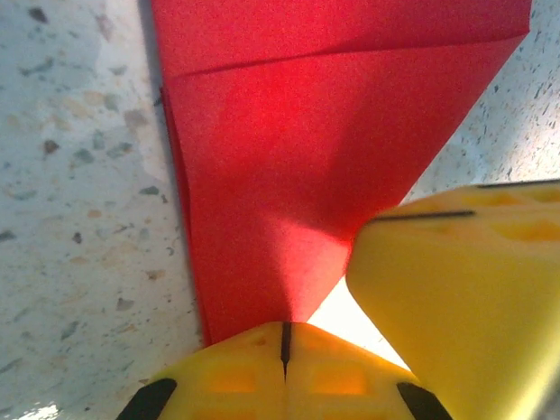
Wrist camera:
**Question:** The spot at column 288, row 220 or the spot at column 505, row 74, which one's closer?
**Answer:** The spot at column 288, row 220, I think.

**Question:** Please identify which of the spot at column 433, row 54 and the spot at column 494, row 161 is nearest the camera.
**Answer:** The spot at column 433, row 54, it seems.

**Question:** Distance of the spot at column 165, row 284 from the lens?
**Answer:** Approximately 66 millimetres.

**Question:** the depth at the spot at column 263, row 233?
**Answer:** 73 millimetres from the camera.

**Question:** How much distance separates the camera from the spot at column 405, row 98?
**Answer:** Roughly 81 millimetres from the viewpoint.

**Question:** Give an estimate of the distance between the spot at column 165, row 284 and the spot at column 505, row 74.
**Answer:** Approximately 118 millimetres.

